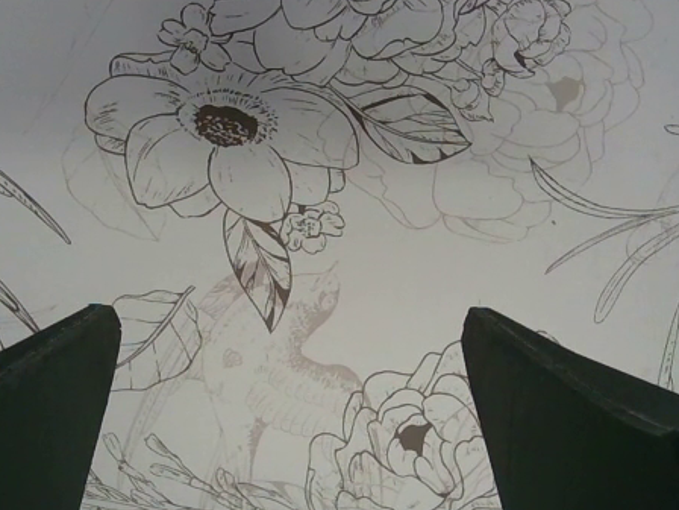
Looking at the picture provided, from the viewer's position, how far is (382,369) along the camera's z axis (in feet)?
0.82

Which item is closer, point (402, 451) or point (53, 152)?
point (53, 152)

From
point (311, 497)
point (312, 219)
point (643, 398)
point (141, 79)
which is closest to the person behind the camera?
point (643, 398)

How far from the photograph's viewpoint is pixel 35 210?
0.21 metres

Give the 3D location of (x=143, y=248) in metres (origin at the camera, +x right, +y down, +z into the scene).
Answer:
(-0.075, -0.003, 0.223)

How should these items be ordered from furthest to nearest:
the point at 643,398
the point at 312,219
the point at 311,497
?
the point at 311,497 > the point at 312,219 > the point at 643,398

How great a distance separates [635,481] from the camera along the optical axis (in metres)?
0.08

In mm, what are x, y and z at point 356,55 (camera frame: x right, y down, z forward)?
(6, -73, 216)

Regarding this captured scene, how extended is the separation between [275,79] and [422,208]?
75 mm

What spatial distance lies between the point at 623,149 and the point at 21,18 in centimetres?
23.0

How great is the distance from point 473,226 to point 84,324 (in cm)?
16.1

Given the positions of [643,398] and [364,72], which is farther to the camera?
[364,72]

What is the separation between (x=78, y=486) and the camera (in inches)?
4.75

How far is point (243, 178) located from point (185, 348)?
73 mm

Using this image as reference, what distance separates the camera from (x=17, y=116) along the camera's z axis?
204 millimetres

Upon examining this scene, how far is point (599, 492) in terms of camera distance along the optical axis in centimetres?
8.7

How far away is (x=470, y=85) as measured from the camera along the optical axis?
0.23 metres

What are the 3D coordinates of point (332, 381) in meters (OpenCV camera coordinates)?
(-0.003, 0.053, 0.250)

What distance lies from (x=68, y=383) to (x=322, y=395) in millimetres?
147

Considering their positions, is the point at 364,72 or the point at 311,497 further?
the point at 311,497

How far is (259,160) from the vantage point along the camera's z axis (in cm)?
22.1

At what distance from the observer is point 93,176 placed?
213 millimetres

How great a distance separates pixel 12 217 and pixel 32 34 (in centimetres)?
6.7
